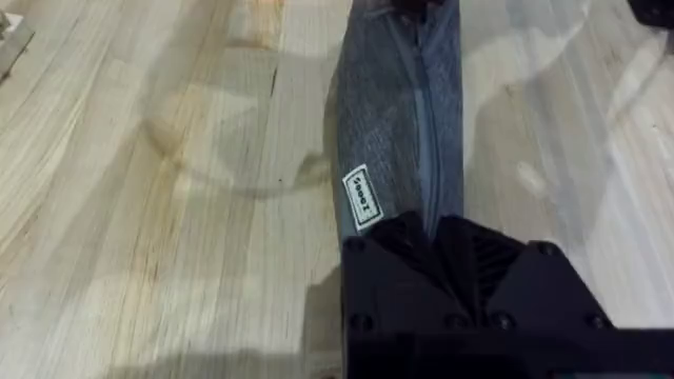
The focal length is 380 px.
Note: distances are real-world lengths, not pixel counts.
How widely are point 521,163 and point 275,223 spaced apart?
0.206 metres

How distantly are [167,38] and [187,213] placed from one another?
165 millimetres

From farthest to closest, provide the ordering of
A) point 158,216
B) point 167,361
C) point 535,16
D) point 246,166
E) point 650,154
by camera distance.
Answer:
point 535,16 > point 650,154 > point 246,166 > point 158,216 > point 167,361

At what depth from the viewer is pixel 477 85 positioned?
1.138 feet

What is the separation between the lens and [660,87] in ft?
1.235

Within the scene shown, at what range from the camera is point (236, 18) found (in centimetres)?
34.7

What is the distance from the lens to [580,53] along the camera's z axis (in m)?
0.385

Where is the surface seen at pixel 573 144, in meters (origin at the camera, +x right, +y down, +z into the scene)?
(0.206, -0.042, 0.330)

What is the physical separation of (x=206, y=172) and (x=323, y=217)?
9.0 cm

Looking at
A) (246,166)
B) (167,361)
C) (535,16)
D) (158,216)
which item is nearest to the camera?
(167,361)

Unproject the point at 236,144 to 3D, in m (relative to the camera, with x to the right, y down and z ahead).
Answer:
(-0.073, -0.037, 0.289)

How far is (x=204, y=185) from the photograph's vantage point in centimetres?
27.1

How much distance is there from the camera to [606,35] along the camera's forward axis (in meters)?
0.402

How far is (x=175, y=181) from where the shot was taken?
0.269 m

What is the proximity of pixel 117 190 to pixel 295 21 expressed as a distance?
213 mm

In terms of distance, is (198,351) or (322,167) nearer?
(198,351)

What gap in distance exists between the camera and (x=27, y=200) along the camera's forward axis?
0.251m

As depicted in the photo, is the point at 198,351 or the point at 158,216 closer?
the point at 198,351

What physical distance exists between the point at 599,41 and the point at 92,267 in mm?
497

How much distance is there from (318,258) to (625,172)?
10.69 inches

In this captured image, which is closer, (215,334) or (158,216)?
(215,334)

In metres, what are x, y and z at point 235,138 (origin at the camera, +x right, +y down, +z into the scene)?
(-0.075, -0.042, 0.291)

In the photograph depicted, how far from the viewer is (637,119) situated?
35.3 centimetres
